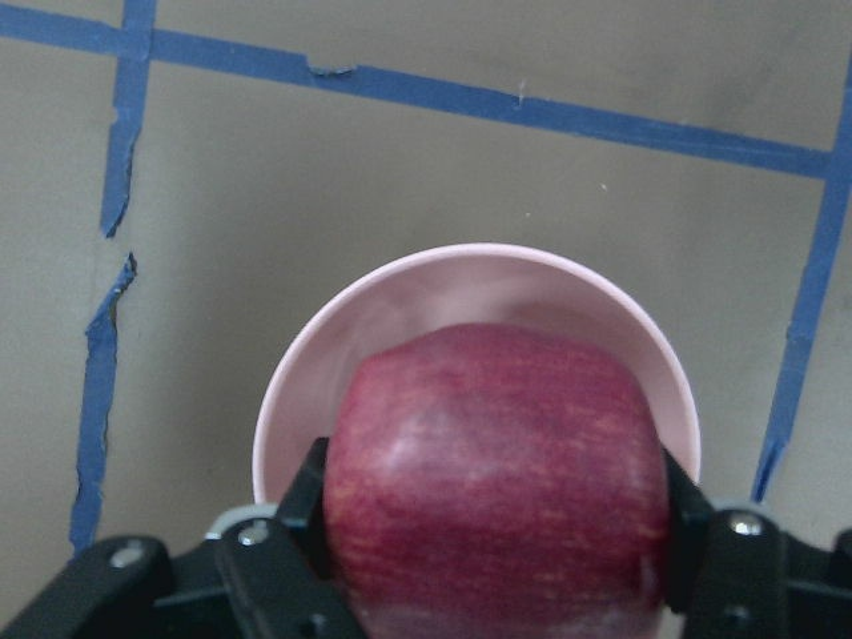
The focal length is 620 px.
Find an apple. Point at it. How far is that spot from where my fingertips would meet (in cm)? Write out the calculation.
Where the fingertips would meet: at (481, 468), depth ≈ 15.9 cm
Apple: at (495, 499), depth ≈ 10.9 cm
Forward = object depth - fingertip depth = 10.9 - 15.9 = -5.0 cm
Right of the fingertips ≈ -0.1 cm
Down from the fingertips ≈ -0.7 cm
Straight-line distance = √(forward² + right² + down²) = √((-5.0)² + (-0.1)² + (-0.7)²) = 5.0 cm
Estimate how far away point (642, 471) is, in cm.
11.5
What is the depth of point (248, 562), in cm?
10.0
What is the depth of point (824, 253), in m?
0.222
